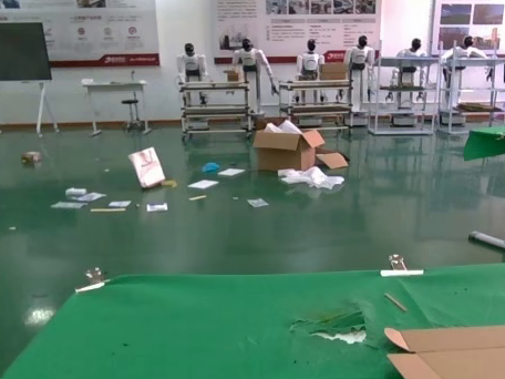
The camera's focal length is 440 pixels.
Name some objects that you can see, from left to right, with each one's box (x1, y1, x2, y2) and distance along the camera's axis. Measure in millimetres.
- black stool: [121, 99, 144, 132]; 7146 mm
- white paper bag: [128, 147, 165, 188]; 4108 mm
- metal rack: [179, 82, 254, 142]; 7163 mm
- open brown cardboard box: [252, 130, 324, 171]; 4600 mm
- metal rack: [278, 80, 352, 133]; 7081 mm
- metal rack: [369, 57, 441, 135]; 7308 mm

